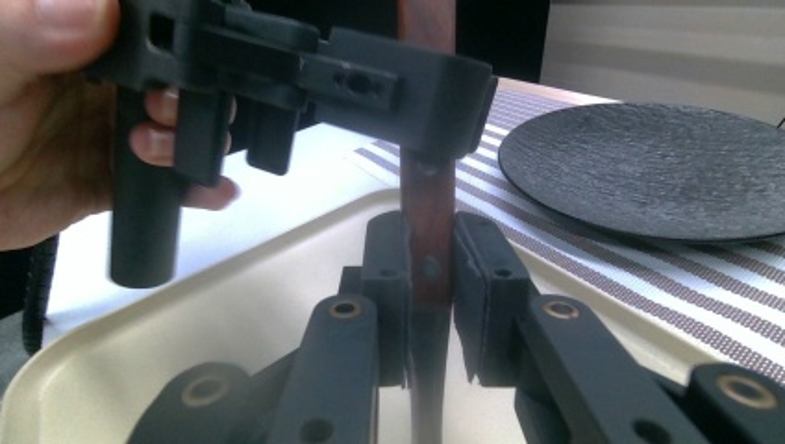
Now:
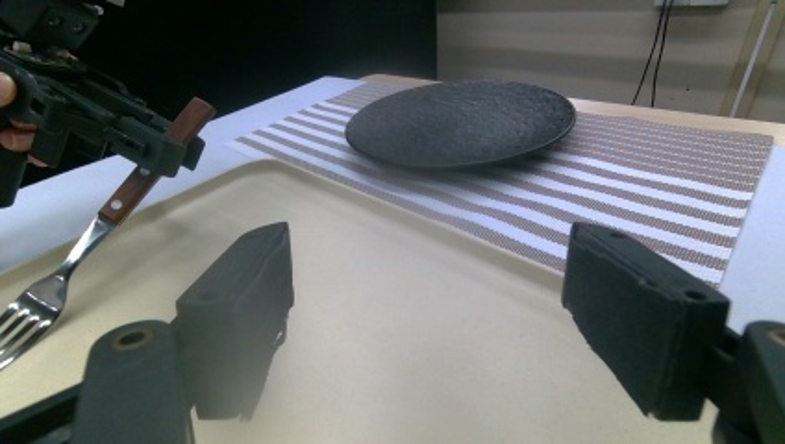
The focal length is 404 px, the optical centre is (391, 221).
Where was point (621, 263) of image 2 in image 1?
on the gripper
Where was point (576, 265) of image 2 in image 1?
on the gripper
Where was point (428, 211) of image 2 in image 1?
[634, 297]
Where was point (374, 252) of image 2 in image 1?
hidden
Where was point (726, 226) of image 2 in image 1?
out of view
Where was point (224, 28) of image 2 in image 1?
[337, 19]
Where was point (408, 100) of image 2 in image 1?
[567, 124]
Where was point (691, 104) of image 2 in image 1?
out of view
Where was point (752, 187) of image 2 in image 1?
out of view
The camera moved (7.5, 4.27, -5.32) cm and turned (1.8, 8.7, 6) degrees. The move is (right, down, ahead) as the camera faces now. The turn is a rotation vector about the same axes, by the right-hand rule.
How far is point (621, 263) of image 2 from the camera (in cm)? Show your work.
Match in image 1: it moves with the camera, so can't triangulate
Estimated depth ≈ 7.6 cm
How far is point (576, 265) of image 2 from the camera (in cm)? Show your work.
Match in image 1: it moves with the camera, so can't triangulate
Estimated depth ≈ 8.8 cm
